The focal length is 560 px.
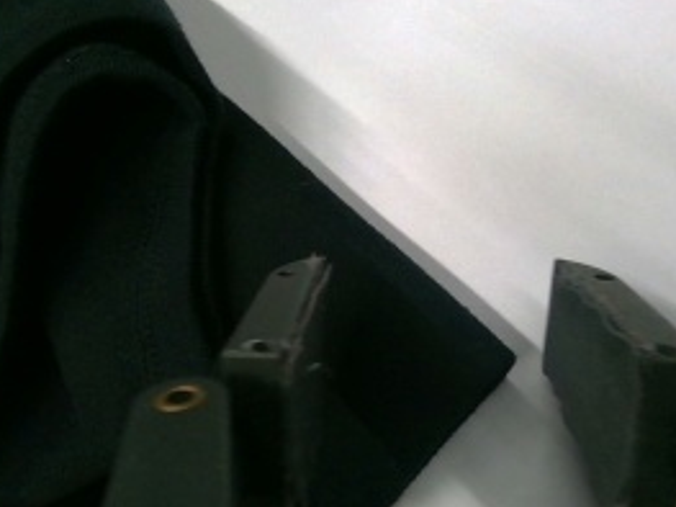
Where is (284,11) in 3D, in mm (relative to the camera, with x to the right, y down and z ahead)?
(-16, -72, 170)

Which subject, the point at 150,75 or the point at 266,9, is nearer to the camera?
the point at 150,75

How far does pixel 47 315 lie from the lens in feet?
0.407

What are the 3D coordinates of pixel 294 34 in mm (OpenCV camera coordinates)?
(-12, -64, 165)

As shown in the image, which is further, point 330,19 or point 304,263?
point 330,19

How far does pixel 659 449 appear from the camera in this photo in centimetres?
6.6

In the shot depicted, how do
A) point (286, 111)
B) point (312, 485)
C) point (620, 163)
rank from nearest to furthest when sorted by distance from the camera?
point (312, 485), point (620, 163), point (286, 111)

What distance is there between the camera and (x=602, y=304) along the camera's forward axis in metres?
0.076

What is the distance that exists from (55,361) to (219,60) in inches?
3.77

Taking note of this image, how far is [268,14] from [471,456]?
138mm

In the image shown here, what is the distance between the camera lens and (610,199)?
11.5 cm

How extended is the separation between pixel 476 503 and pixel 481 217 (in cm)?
5.9

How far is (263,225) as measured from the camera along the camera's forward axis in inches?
4.45

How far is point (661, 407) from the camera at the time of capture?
0.064 m

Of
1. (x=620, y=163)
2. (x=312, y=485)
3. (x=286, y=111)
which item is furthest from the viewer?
(x=286, y=111)

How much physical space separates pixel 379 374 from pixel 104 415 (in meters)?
0.049

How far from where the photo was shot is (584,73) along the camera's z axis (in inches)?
5.03

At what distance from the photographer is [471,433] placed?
10.8 centimetres

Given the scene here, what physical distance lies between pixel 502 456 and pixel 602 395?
0.122 feet

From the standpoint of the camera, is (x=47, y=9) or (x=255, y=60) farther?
(x=255, y=60)

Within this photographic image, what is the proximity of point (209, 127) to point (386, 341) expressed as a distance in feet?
0.183

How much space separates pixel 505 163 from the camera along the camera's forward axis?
0.416 feet

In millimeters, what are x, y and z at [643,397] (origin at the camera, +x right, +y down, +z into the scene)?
(37, 17, 64)
